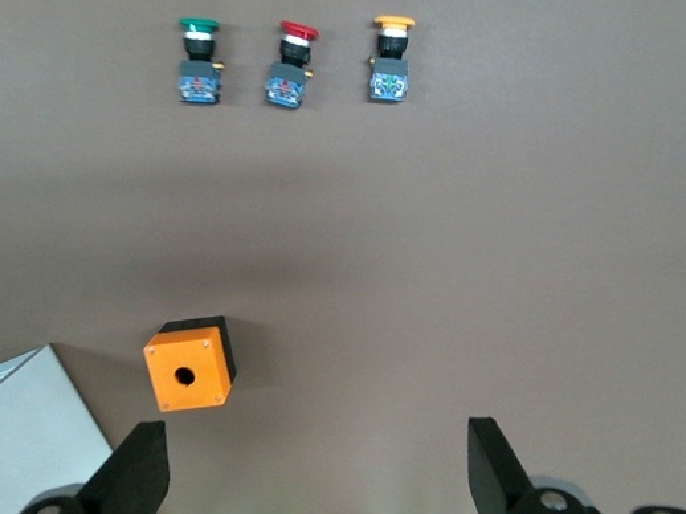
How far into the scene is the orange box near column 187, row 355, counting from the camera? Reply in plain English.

Roughly 53.5 cm.

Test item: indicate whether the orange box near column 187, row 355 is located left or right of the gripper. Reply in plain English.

Hmm, left.

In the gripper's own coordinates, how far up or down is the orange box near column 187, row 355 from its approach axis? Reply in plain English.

It's 10.2 cm down in the gripper's frame.

